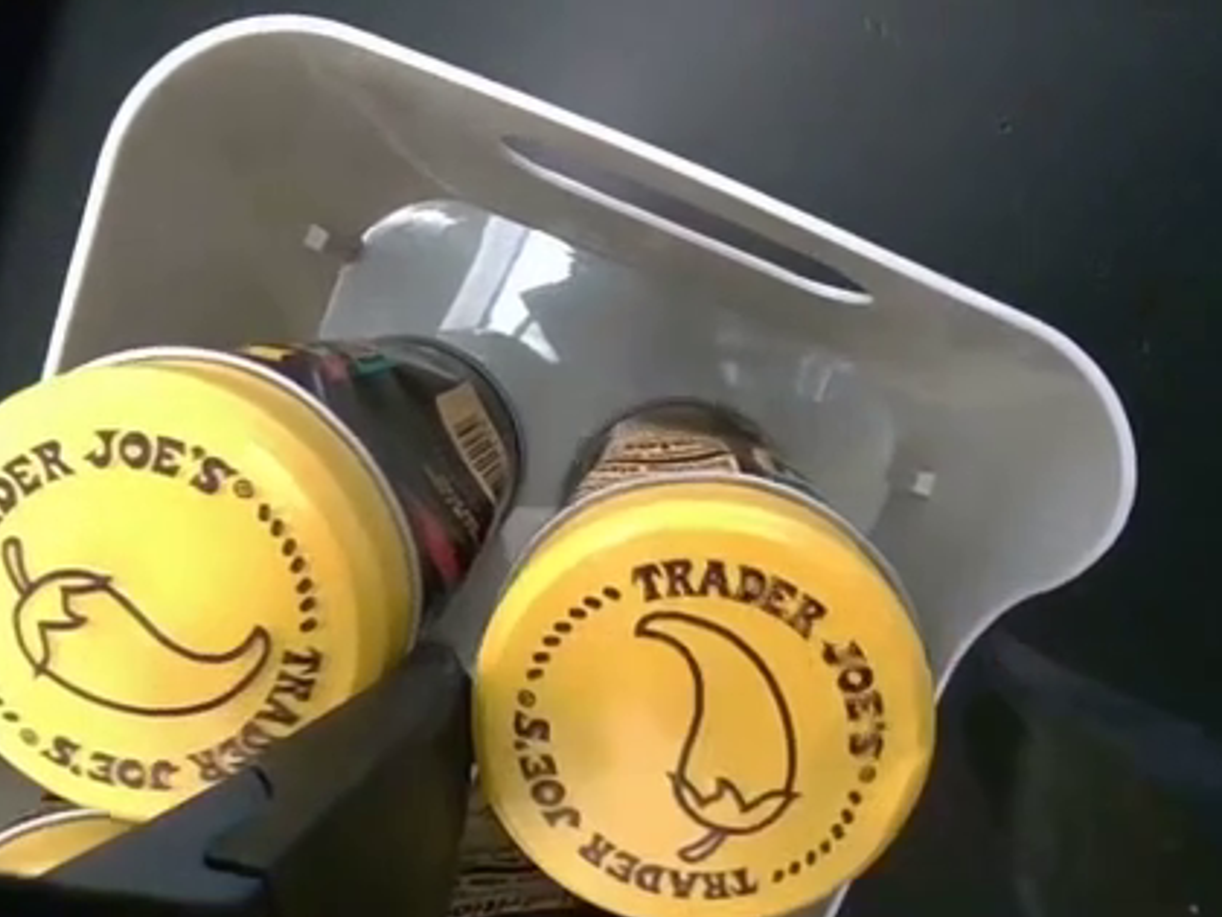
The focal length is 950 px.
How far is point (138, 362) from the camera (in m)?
0.096
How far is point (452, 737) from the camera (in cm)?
9.1
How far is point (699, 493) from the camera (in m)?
0.090
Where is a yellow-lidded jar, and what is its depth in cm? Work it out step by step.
Position in the image: (699, 691)
Edge pixels: (475, 700), (932, 700)
Span in pixels = 932 - 475 = 457 px
True span ~ 4.5 cm
Distance from the camera = focal length * true span / span in pixels = 950 * 4.5 / 457 = 9.4 cm
